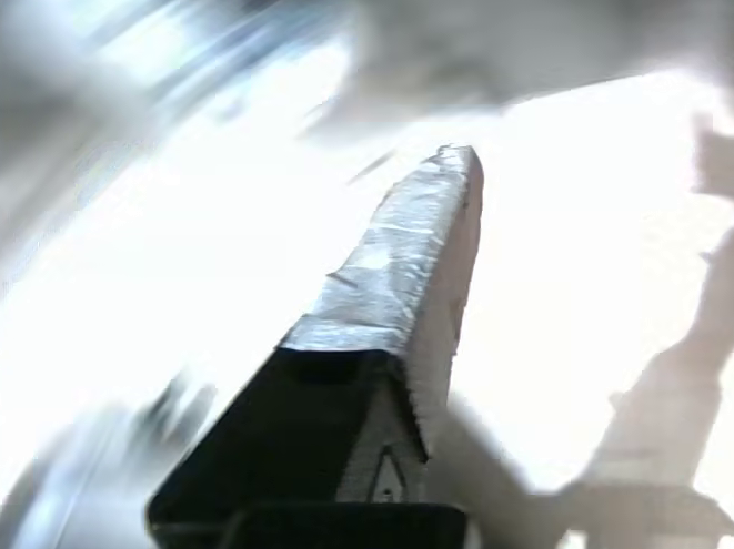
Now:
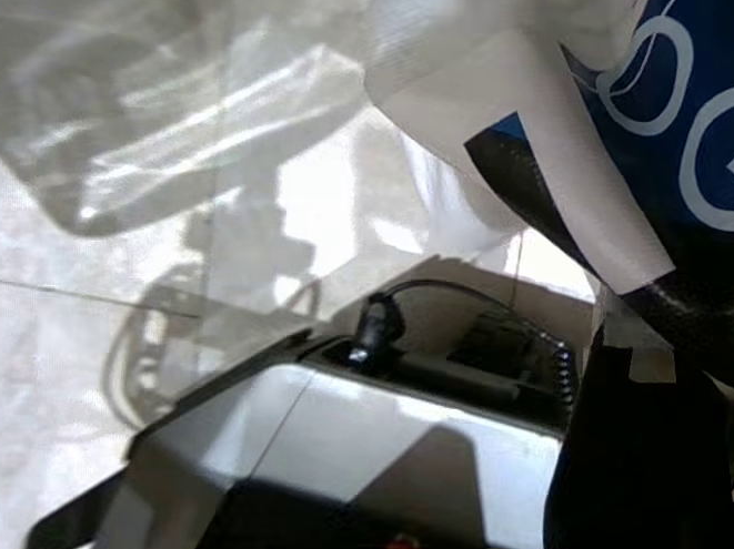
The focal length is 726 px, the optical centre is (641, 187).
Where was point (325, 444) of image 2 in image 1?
[94, 532]
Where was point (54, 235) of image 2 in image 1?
out of view
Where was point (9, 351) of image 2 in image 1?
out of view
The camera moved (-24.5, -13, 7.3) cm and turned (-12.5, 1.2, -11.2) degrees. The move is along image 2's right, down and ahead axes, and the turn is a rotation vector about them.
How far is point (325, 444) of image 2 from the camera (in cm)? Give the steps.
Same point in image 1: (94, 532)
Lens distortion: small
With the camera's turn undone = (94, 532) rotated by (12.5, -1.2, 11.2) degrees = (64, 253)
Parallax in x = 64 − 325 = -261 px
Pixels from centre = 64 − 641 = -577 px
Depth = (focal length × move right − pixels from centre × move ahead) ÷ parallax = (726 × (-24.5) − (-577) × 7.3) ÷ (-261) = (-17787 − (-4212.1)) ÷ (-261) = -13574.9 ÷ (-261) = 52.0 cm
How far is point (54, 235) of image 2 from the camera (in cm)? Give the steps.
Same point in image 1: out of view, so can't triangulate
Estimated depth ≈ 78.9 cm
